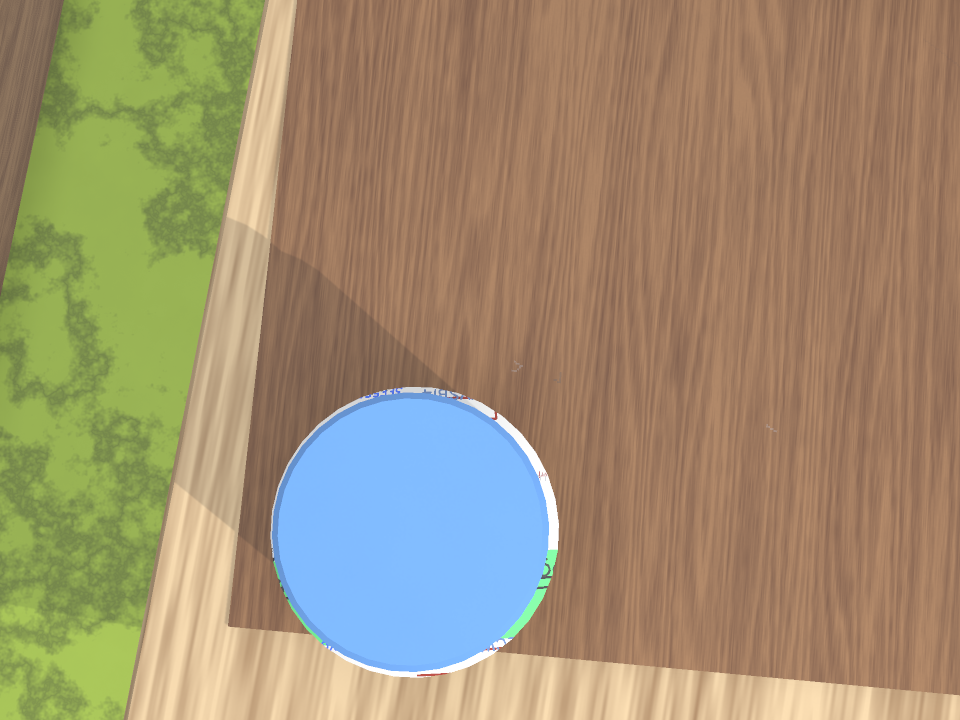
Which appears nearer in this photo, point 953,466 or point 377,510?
point 377,510

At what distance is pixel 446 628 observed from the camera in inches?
15.51

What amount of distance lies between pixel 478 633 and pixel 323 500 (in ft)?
0.194

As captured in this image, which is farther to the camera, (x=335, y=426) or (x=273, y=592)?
(x=273, y=592)

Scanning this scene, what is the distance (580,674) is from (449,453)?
0.130m

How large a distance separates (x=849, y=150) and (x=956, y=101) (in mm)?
44

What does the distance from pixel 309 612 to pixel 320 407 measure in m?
0.118

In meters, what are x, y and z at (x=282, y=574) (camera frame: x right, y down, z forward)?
(-0.057, 0.062, 0.398)

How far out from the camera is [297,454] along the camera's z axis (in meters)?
0.403

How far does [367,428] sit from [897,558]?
20.8 cm

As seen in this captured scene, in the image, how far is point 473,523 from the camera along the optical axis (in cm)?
39.8

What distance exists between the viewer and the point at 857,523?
1.610ft

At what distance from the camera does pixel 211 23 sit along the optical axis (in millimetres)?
1166

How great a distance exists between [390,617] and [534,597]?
0.046m

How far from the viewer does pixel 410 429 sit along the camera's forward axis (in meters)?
0.401

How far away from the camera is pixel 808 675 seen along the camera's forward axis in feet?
1.590

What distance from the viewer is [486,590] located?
0.395m

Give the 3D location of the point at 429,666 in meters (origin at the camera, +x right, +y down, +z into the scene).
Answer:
(-0.015, 0.088, 0.394)

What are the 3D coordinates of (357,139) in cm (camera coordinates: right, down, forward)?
(-4.6, -8.2, 51.1)

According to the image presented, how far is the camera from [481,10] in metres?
0.517

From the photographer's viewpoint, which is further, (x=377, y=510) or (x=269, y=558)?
(x=269, y=558)
